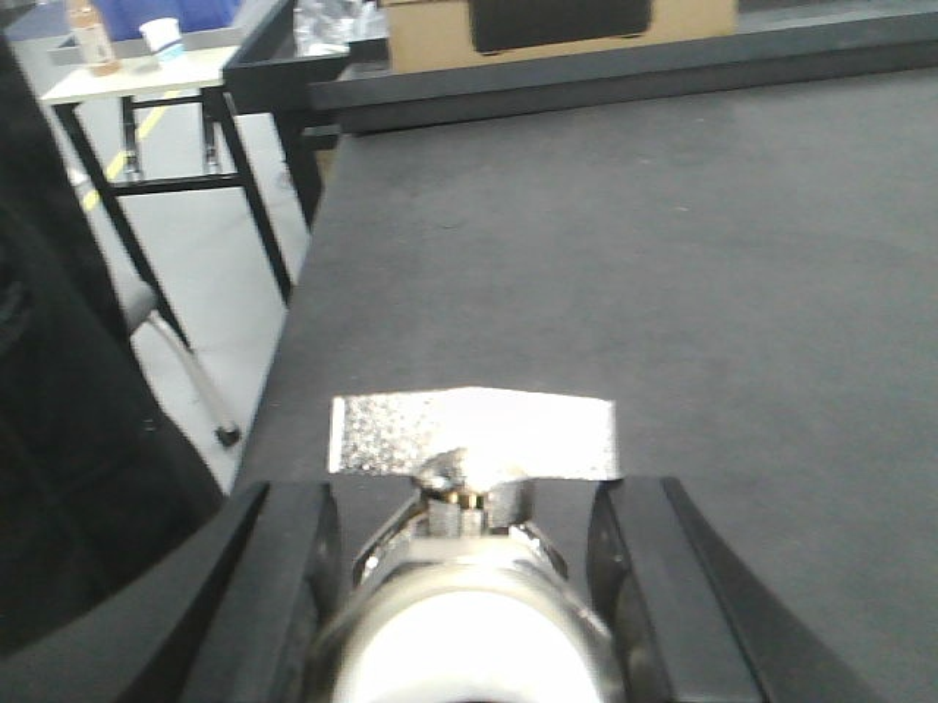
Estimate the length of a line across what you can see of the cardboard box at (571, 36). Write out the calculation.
Real size ≈ 41.3 cm
Edge pixels: (390, 36), (714, 36)
Apparent size = 714 − 390 = 324 px
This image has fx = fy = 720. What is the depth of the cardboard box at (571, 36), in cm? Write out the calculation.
Depth = focal length × real size / apparent size = 720 × 41.3 / 324 = 91.8 cm
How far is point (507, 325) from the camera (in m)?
0.677
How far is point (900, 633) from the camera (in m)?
0.408
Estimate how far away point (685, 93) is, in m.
0.955
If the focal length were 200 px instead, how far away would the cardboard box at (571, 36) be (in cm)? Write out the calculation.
Depth = focal length × real size / apparent size = 200 × 41.3 / 324 = 25.5 cm
